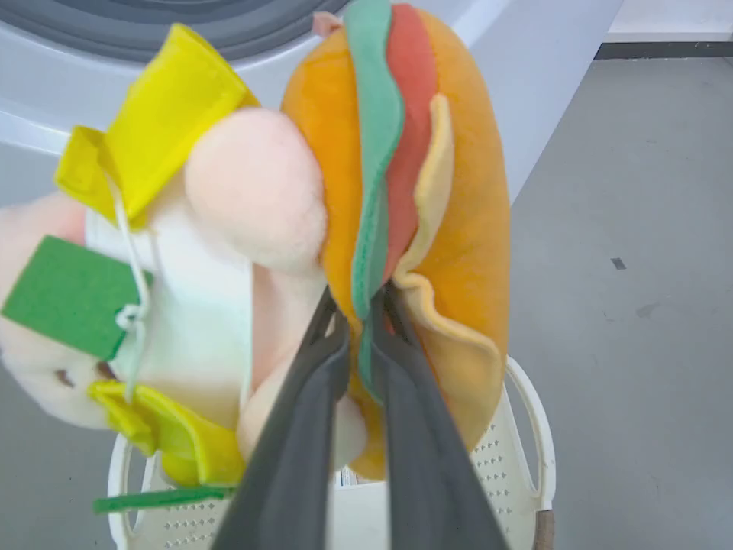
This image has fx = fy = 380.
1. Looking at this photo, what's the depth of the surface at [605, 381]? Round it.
It's about 47 centimetres away.
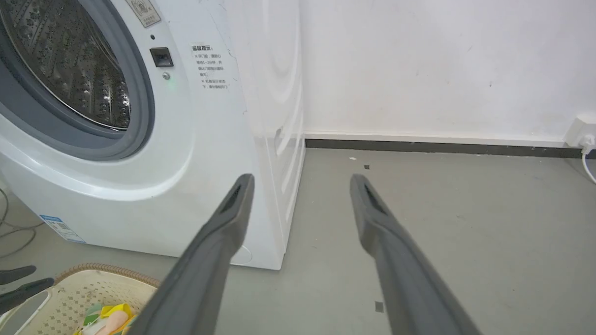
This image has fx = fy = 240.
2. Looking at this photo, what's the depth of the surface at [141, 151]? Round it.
It's about 40 centimetres away.
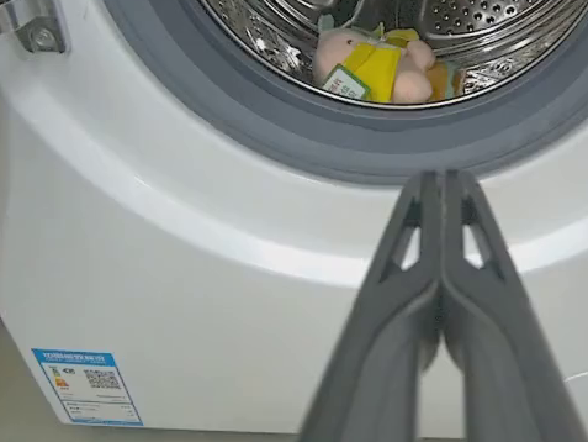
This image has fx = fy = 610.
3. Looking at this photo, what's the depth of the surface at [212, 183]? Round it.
It's about 45 centimetres away.
